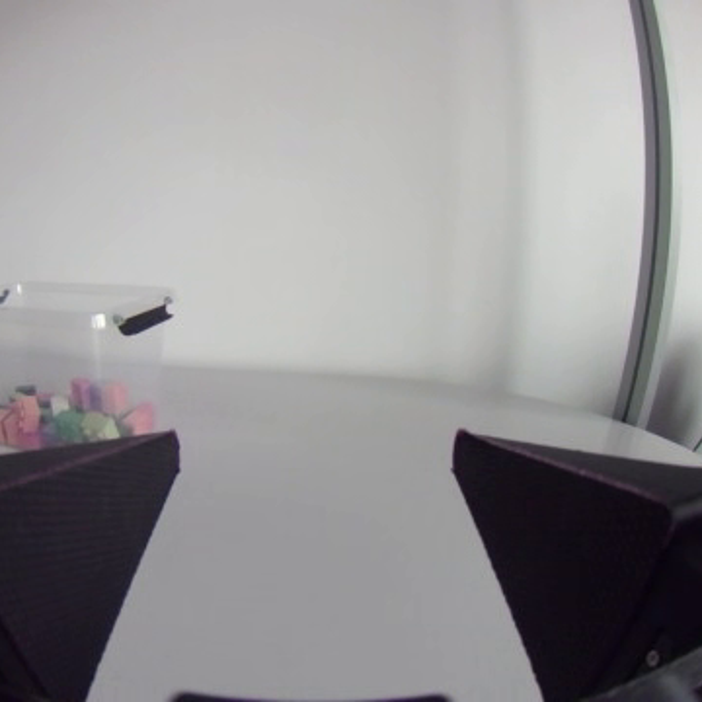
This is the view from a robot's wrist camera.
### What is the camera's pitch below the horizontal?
15 deg

